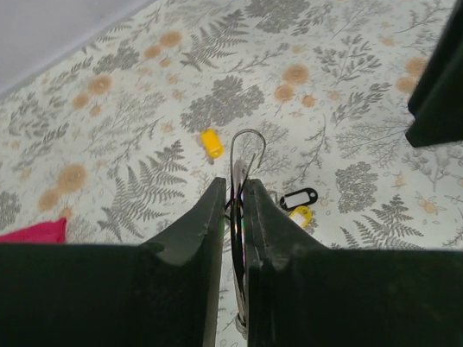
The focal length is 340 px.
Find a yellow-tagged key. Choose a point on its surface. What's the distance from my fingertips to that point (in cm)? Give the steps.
Where the fingertips would meet: pixel (232, 186), depth ≈ 14.9 cm
Yellow-tagged key: pixel (213, 146), depth ≈ 46.9 cm
Ahead = object depth - fingertip depth = 46.9 - 14.9 = 32.0 cm
Right of the fingertips ≈ -3.5 cm
Down from the fingertips ≈ -1.6 cm
Distance = sqrt(ahead^2 + right^2 + down^2) = sqrt(32.0^2 + (-3.5)^2 + (-1.6)^2) = 32.2 cm
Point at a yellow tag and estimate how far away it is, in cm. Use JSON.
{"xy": [301, 215], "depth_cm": 40.6}
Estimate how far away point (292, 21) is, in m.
0.582
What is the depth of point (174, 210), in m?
0.435
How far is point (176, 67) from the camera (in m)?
0.562
